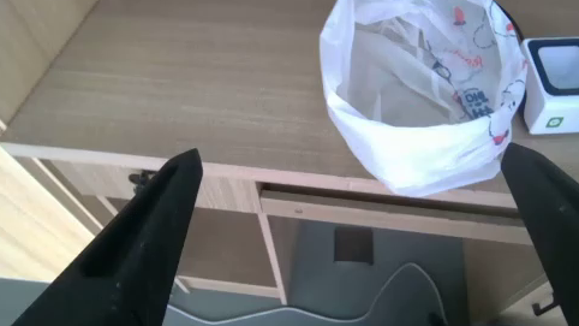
> between the surface at 61,13 and the surface at 364,233 which is further from camera
the surface at 364,233
> distance from the surface at 345,247 to the surface at 200,0?
76.6 cm
> How far do you reckon the surface at 269,95 is from the surface at 61,13?
33.7 cm
> does the surface at 200,0 exceed 50 cm in distance from the camera
yep
> the surface at 269,95 further from lens than the surface at 386,279
nope
> the camera and the surface at 345,247 less than 50 cm apart?
nope
> What's the z-distance of the surface at 471,190 from the camera?
43.1 cm
> What's the as-the-crow-flies distance from the surface at 386,279 to the surface at 471,190?
71.9 cm
